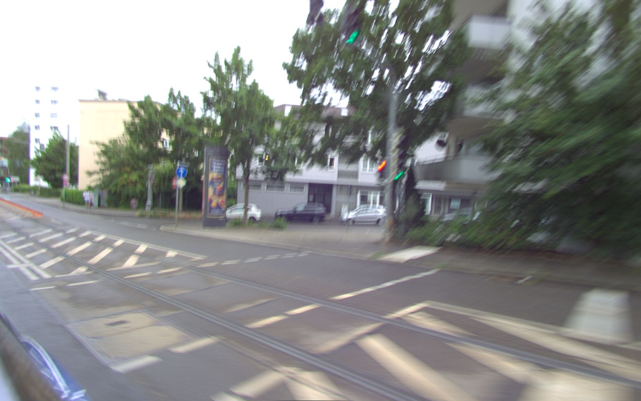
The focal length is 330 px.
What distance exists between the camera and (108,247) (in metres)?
11.9

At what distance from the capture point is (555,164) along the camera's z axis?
32.0 feet

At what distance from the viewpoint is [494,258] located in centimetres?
935

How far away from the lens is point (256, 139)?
839 inches

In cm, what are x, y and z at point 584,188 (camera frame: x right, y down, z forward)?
(705, -28, 874)

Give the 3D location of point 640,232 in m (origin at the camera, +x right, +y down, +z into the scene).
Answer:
(7.79, 0.77, 7.97)

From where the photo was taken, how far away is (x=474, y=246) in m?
11.1

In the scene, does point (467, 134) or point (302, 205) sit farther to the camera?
point (302, 205)

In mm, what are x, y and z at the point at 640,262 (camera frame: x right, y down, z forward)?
(8139, 1546, 8343)

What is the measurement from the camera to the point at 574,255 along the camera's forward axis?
9.85 m

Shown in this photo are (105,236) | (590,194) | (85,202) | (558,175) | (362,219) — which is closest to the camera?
(558,175)

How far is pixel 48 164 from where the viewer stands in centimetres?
5180

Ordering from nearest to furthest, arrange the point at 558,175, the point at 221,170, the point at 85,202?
the point at 558,175 → the point at 221,170 → the point at 85,202

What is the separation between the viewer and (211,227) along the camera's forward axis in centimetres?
2000

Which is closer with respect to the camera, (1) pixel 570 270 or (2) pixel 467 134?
(1) pixel 570 270

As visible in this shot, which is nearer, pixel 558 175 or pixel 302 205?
pixel 558 175

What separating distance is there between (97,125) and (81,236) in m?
32.3

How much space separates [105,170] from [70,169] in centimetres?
2182

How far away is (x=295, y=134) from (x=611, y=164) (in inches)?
474

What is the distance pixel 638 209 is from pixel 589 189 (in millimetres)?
1119

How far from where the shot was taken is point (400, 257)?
33.2 feet

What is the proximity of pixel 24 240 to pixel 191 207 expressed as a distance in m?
21.5

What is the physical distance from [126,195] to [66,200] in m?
14.7
